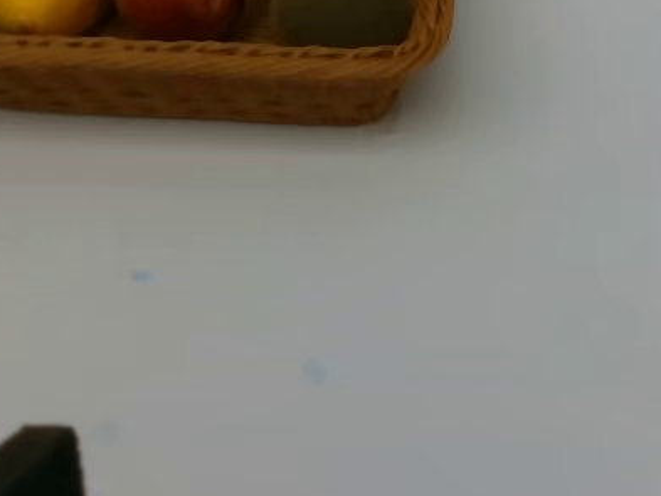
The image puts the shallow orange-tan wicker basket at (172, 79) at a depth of 51.8 centimetres.
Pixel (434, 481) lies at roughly 40.7 centimetres from the camera.
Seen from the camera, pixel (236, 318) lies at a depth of 46.7 centimetres.
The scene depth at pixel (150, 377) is 44.8 centimetres.
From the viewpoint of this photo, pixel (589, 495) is 39.9 centimetres away.
